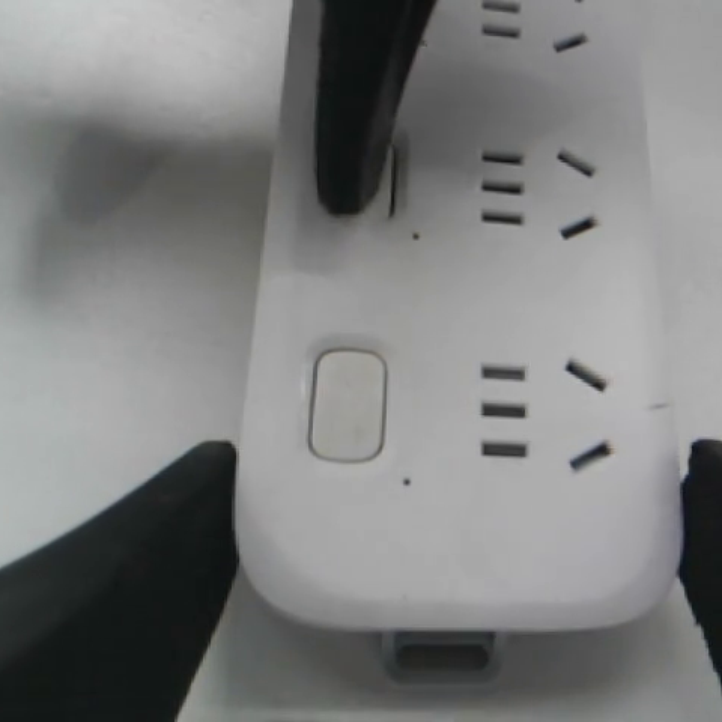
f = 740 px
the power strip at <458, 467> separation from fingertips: 1 cm
